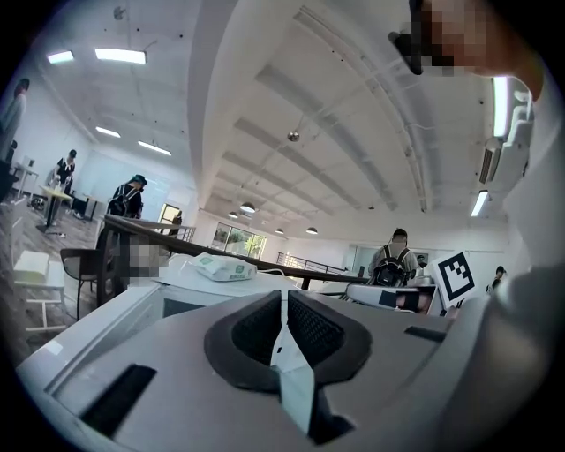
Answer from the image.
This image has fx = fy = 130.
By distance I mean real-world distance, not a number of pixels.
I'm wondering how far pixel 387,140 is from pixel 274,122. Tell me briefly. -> Somewhere around 2.48 m.
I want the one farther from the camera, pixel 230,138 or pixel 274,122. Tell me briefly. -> pixel 230,138
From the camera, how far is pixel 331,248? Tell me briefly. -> About 6.30 m from the camera.
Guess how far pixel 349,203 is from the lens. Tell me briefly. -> Depth: 4.99 m.
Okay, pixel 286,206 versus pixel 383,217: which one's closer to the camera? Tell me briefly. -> That's pixel 383,217.
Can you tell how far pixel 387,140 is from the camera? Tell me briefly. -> About 2.05 m from the camera.
